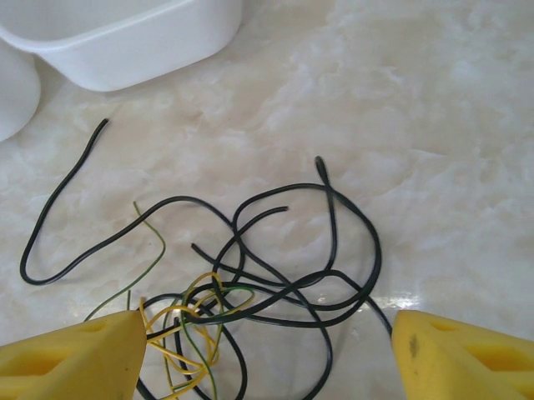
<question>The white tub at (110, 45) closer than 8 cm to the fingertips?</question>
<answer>no</answer>
